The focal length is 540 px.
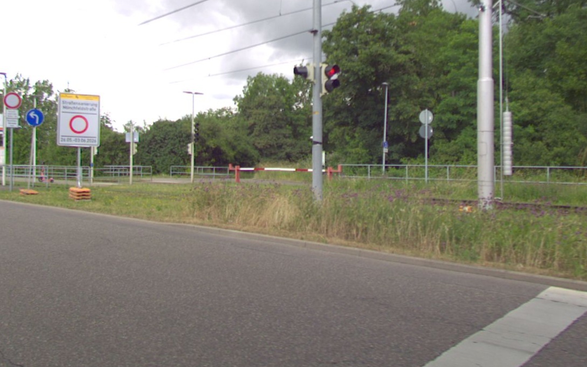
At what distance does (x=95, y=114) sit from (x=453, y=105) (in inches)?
839

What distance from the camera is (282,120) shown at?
63.1 meters

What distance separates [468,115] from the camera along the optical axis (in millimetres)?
31036

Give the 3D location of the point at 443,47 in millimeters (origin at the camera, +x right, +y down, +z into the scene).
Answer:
(10832, -9573, 38753)

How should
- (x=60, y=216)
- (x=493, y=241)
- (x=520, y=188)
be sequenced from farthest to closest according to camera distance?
(x=520, y=188), (x=60, y=216), (x=493, y=241)

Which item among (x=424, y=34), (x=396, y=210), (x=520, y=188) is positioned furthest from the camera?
(x=424, y=34)

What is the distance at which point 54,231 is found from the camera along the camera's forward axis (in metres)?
9.98

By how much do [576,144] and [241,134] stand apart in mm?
34600

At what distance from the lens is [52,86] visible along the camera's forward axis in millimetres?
60891

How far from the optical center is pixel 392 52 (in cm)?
3131

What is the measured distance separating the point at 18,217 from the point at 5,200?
506 centimetres

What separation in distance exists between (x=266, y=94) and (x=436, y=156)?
36635 millimetres

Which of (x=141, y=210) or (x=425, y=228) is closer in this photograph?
(x=425, y=228)

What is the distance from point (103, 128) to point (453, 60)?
69.7 feet

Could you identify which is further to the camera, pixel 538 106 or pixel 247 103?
pixel 247 103

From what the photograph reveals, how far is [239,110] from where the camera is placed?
244 ft

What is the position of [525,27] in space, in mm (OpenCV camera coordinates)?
(19455, -12822, 45455)

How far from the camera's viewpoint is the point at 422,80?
3255cm

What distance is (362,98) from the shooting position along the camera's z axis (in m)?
36.8

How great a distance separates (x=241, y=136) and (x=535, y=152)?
3227 centimetres

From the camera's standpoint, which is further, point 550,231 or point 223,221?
point 223,221

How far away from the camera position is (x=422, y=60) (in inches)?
1301

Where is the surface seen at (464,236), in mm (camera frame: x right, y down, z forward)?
(2393, 711, 7721)
